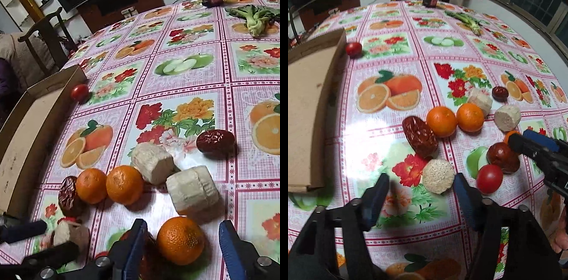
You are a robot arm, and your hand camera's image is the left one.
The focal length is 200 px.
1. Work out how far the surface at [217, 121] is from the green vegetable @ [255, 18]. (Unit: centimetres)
About 23.9 centimetres apart.
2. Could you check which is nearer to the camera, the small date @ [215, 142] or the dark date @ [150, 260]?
the dark date
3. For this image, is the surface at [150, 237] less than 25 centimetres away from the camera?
yep
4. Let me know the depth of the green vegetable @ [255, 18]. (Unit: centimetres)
Somewhere near 24.8 centimetres.
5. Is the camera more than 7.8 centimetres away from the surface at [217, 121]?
yep
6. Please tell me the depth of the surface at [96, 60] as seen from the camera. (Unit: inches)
It's 17.7 inches away.
